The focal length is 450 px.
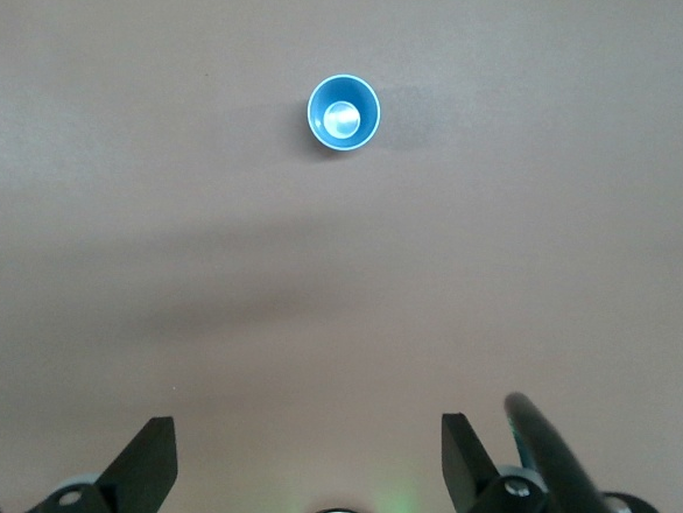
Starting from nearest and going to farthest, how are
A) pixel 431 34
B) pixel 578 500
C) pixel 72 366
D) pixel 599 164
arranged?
pixel 578 500
pixel 431 34
pixel 599 164
pixel 72 366

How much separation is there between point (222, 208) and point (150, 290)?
159 mm

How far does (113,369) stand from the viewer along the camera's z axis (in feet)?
2.169

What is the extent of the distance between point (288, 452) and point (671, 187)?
671 millimetres

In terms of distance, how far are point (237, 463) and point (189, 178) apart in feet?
1.437

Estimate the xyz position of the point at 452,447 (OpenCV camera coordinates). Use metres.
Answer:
(0.033, 0.057, 0.135)

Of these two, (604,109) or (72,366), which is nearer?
(604,109)

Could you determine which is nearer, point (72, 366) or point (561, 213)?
point (561, 213)

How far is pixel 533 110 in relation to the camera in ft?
1.936

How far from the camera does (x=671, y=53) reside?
0.574 meters

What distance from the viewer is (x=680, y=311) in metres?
0.651

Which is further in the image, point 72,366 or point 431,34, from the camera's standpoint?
point 72,366

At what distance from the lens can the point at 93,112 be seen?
0.585 meters

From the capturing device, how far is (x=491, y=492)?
0.107 m

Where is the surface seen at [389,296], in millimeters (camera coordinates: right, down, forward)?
(69, 57, 644)

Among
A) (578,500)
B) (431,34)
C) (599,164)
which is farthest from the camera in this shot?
(599,164)

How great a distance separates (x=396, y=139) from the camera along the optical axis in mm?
597

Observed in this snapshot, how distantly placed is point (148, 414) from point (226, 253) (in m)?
0.281

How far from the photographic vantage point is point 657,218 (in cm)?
62.1

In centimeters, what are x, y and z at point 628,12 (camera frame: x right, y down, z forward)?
(36.2, -30.8, 56.4)

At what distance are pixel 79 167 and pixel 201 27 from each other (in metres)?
0.246

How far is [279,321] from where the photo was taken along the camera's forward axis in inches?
25.57

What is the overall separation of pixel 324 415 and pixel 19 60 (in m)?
0.637
